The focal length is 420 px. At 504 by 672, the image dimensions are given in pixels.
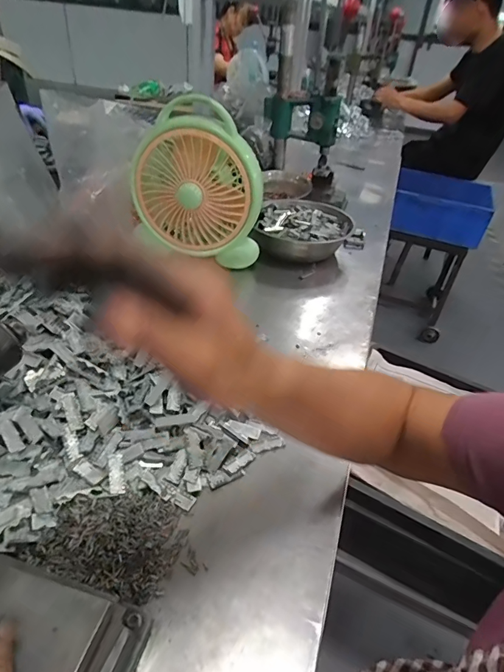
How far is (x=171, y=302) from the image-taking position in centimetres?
17.8

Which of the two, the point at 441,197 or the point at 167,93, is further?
the point at 167,93

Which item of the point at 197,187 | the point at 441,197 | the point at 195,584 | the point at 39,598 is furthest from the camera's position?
the point at 441,197

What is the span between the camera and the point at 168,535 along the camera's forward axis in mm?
354

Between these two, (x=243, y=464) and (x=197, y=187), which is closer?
(x=243, y=464)

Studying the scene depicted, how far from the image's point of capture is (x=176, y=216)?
688mm

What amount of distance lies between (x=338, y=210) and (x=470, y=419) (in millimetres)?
599

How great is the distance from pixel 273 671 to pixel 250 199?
22.18 inches

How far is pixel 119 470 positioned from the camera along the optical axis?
0.38m

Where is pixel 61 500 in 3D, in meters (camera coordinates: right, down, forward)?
(-0.163, 0.141, 0.356)

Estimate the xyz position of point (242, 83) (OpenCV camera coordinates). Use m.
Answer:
(-0.043, -1.165, 1.919)

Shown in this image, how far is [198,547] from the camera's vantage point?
1.147 ft

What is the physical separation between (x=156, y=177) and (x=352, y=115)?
1228 millimetres

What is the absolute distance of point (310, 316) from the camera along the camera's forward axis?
24.29 inches

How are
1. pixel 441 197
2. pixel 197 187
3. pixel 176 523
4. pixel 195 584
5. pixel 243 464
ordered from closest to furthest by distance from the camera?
pixel 195 584
pixel 176 523
pixel 243 464
pixel 197 187
pixel 441 197

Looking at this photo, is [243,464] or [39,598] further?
[243,464]

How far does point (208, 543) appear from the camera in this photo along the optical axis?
354 millimetres

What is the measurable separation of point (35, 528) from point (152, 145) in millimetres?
523

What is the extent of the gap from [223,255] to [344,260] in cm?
23.0

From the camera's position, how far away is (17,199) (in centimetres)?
62.7

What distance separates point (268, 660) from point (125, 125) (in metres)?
0.75

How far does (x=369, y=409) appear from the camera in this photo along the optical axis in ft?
1.04

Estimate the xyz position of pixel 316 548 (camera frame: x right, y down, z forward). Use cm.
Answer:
(5.4, 18.0, 35.3)
